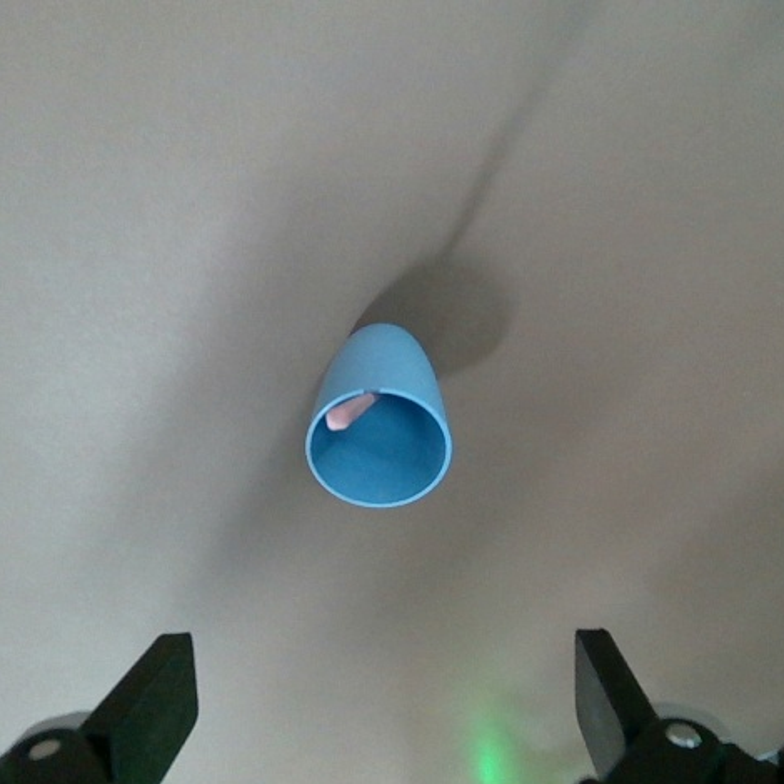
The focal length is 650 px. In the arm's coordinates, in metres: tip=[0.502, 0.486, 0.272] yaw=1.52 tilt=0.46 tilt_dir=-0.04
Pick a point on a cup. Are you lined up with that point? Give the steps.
Cup: pixel (377, 421)
Going straight down, the gripper lands at: (404, 258)
Offset right in the image ≈ -0.018 m
Offset up in the image ≈ -0.095 m
Image right, in the arm's axes = (cos(yaw), sin(yaw)) = (cos(1.52), sin(1.52)) = (0.051, 0.999)
Image up, in the arm's axes = (-sin(yaw), cos(yaw)) = (-0.999, 0.051)
Move = offset right × image right + offset up × image up = -0.018 × (0.051, 0.999) + (-0.095) × (-0.999, 0.051) = (0.094, -0.023) m
New position = tip + move = (0.502, 0.486) + (0.094, -0.023) = (0.596, 0.463) m
Distance to move = √(0.094² + (-0.023)²) = 0.097 m
Lined up (within 0.02 m)? 0.097 ≥ 0.02, so no
